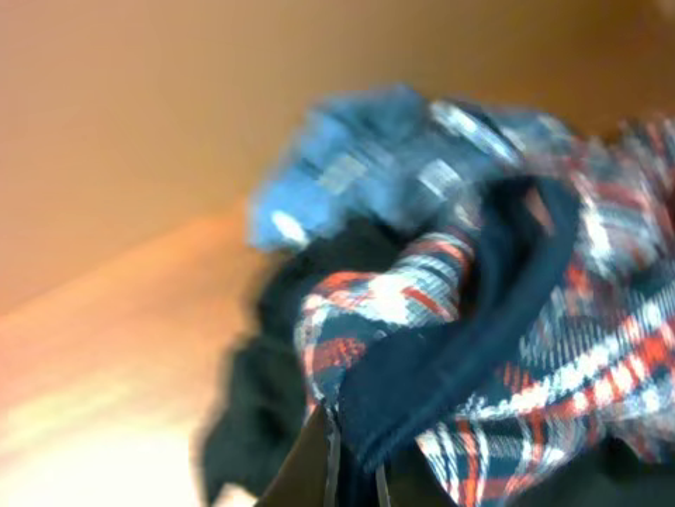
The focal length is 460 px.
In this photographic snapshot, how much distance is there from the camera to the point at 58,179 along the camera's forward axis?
46.5 cm

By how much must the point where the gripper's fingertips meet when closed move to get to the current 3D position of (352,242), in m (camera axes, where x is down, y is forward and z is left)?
(-0.043, 0.262, -0.007)

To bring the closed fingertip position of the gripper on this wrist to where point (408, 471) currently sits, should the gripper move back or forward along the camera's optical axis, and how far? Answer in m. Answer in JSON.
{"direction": "back", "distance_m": 0.032}

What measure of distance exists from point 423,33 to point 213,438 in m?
0.413

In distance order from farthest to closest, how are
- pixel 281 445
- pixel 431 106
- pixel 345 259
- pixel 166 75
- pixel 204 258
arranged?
pixel 204 258 → pixel 431 106 → pixel 166 75 → pixel 345 259 → pixel 281 445

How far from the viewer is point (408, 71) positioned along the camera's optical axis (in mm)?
485

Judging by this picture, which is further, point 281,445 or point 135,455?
point 135,455

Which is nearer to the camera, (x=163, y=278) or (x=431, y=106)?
(x=431, y=106)

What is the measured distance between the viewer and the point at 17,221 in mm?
490

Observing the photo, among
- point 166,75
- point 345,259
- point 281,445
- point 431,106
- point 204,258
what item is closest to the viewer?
point 281,445

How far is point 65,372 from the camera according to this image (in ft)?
1.655

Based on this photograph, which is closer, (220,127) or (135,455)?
(135,455)

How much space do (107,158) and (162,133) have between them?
61 millimetres

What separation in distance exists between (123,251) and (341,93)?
32.2 cm

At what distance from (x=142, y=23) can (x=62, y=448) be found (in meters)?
0.399

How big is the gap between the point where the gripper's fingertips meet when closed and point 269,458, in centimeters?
22.4

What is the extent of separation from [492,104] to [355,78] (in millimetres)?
156

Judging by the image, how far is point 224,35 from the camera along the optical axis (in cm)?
39.9

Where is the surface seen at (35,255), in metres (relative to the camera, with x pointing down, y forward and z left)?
(0.002, 0.534, 0.341)

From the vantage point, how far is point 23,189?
463 millimetres

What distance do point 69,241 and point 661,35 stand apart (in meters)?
0.684

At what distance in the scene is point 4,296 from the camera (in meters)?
0.569

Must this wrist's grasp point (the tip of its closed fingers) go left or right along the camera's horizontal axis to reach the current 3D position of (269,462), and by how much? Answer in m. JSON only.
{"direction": "left", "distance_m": 0.048}

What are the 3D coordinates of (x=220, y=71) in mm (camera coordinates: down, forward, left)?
(-167, 423, 107)

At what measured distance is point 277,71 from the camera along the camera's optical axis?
17.32 inches

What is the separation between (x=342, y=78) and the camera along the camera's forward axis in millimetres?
468

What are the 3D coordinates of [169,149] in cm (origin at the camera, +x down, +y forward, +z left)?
(-10.6, 47.5, 17.1)
